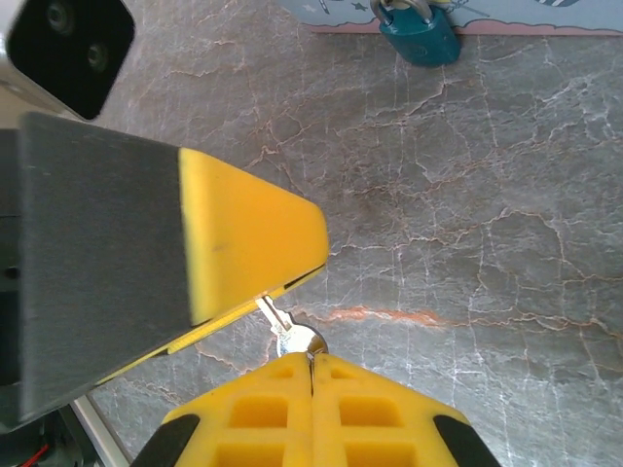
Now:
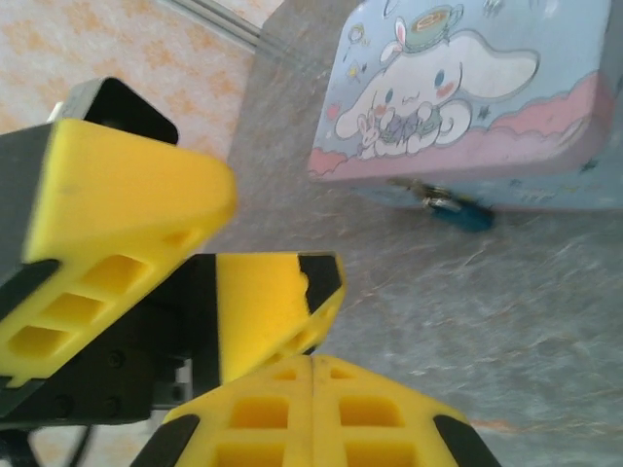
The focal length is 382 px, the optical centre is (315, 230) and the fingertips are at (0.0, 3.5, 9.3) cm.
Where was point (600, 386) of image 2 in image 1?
[566, 275]
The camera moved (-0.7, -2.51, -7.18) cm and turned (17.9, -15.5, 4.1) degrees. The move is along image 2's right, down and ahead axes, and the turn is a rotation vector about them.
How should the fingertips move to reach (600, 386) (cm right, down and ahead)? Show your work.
In image 1: (566, 275)
Lens distortion: small
Corrected for the turn = (566, 275) rotated by (-17.9, 15.5, -4.1) degrees = (801, 408)
Disparity in x = 801 - 600 = 201 px
Pixels from centre = 801 - 315 = 486 px
Depth = (focal length · move right - pixels from centre · move ahead) / disparity = (382 · (-0.7) - 486 · (-7.18)) / 201 = (-267.4 - (-3489.48)) / 201 = 3222.08 / 201 = 16.0 cm
Right of the camera ≈ 12.1 cm
Down from the camera ≈ 6.6 cm
From the fingertips = (right, down, depth) - fingertips = (12.1, 6.6, 16.0) - (0.0, 3.5, 9.3) = (12.1, 3.1, 6.7) cm
If I closed now, would that point be between the fingertips? no
